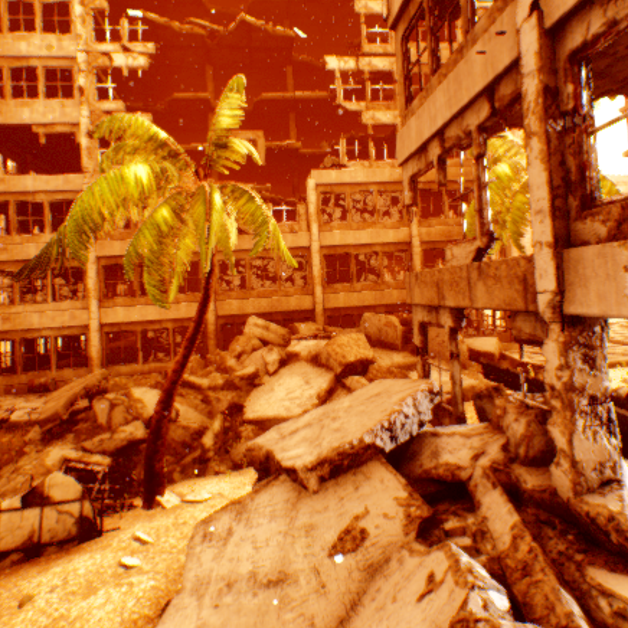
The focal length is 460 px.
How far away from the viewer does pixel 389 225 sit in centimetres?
2240

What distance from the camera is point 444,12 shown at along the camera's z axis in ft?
30.4

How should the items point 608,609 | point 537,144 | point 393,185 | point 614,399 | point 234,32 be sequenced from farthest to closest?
point 234,32, point 393,185, point 614,399, point 537,144, point 608,609

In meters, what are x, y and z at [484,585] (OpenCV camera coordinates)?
(1.31, 2.04, 3.65)

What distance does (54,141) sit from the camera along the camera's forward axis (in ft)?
76.6

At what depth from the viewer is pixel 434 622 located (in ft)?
11.7

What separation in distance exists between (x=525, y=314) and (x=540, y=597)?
294 cm

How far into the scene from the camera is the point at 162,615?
5.81 m

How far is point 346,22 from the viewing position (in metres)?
28.6

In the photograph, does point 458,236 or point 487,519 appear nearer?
point 487,519

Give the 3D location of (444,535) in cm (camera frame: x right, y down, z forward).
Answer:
(150, 249, 544)

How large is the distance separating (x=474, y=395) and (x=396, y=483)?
2874mm

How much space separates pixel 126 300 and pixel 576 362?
19.8 metres

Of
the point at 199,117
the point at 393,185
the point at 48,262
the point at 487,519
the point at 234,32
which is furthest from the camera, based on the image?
the point at 199,117

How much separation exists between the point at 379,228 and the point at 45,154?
18.8 meters

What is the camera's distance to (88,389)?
51.3 ft

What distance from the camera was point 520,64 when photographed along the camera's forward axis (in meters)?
4.93

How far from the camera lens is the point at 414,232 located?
73.4 feet

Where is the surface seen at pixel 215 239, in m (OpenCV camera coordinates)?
(-2.01, -1.57, 9.47)

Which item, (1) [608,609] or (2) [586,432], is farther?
(2) [586,432]

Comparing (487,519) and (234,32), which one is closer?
(487,519)

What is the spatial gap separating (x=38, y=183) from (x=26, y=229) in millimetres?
5753

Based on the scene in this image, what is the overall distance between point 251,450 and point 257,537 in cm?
228
